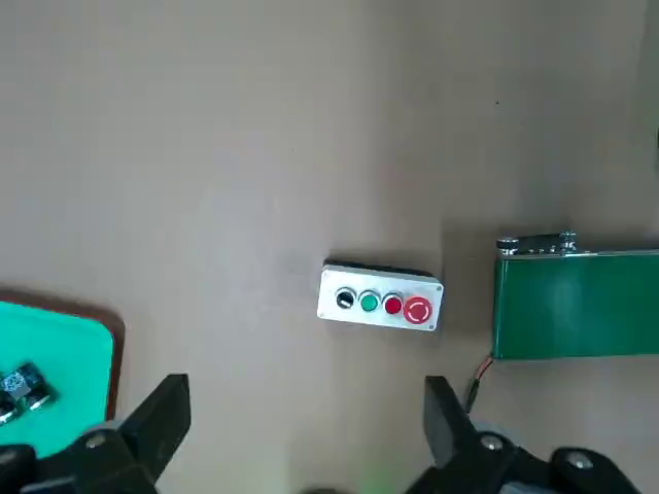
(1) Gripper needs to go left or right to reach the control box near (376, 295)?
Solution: right
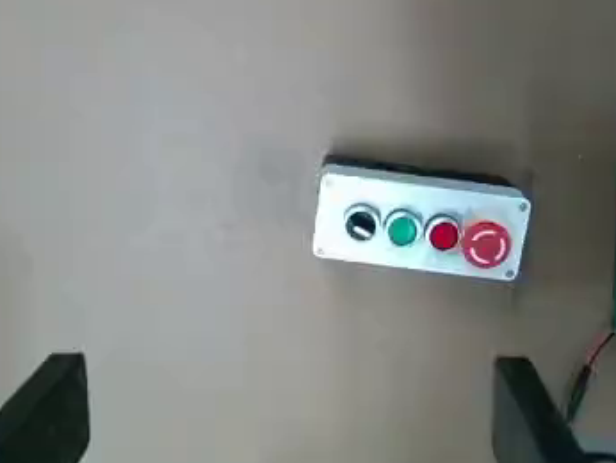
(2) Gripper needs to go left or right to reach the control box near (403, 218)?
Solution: right
